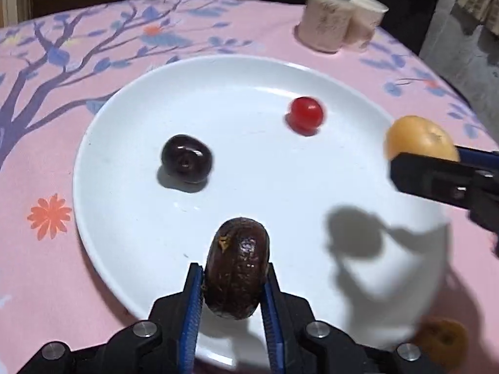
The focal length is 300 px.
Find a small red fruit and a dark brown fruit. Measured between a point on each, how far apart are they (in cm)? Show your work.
Small red fruit: at (304, 114), depth: about 23.1 cm
Dark brown fruit: at (237, 268), depth: about 10.2 cm
Gap across the image: about 10.9 cm
Depth gap = 23.1 - 10.2 = 12.9 cm
Distance = sqrt(gap across the image^2 + depth gap^2) = sqrt(10.9^2 + 12.9^2) = 16.9 cm
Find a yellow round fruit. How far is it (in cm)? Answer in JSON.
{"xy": [420, 139], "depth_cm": 12.0}
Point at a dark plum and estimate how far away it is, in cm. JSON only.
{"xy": [187, 159], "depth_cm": 17.5}
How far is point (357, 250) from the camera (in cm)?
18.5
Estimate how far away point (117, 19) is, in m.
0.351
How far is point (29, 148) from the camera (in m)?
0.200
